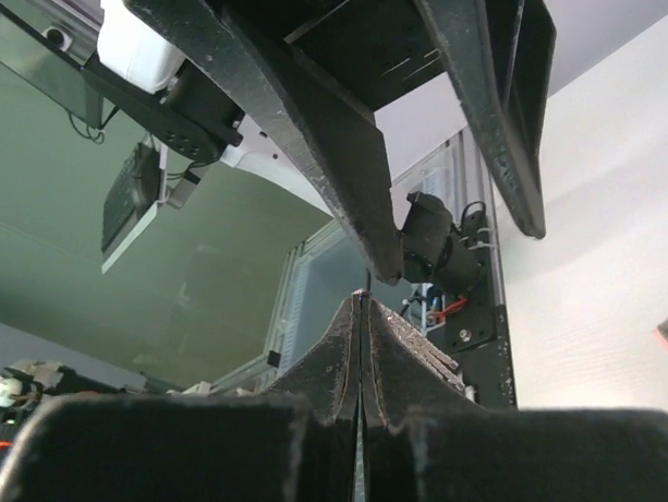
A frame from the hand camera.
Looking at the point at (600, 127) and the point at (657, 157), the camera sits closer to the point at (657, 157).
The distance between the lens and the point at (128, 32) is 34.5 centimeters.
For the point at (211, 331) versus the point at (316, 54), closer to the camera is the point at (316, 54).
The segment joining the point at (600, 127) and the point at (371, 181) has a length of 49.6 centimeters.
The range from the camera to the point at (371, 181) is 16.9 centimeters.
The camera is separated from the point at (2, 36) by 71.2 centimeters.
